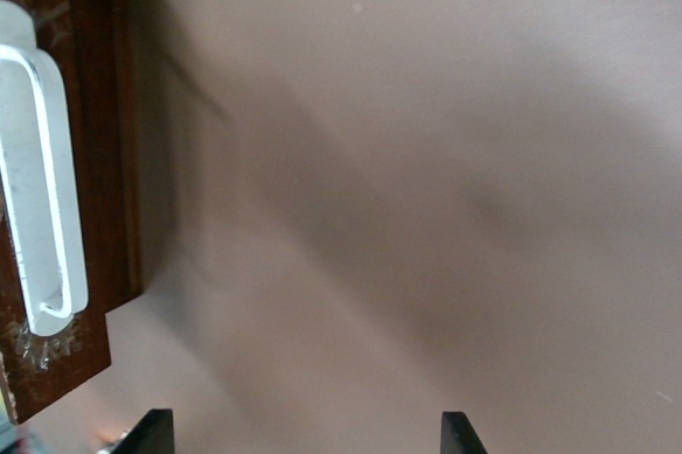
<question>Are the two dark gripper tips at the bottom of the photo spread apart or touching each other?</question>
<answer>spread apart</answer>
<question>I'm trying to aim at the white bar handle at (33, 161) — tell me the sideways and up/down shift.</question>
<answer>left by 7.2 inches / up by 3.4 inches</answer>
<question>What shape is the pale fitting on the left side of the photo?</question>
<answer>long with rounded ends</answer>
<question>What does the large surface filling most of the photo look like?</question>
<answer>plain, smooth and pinkish-beige</answer>
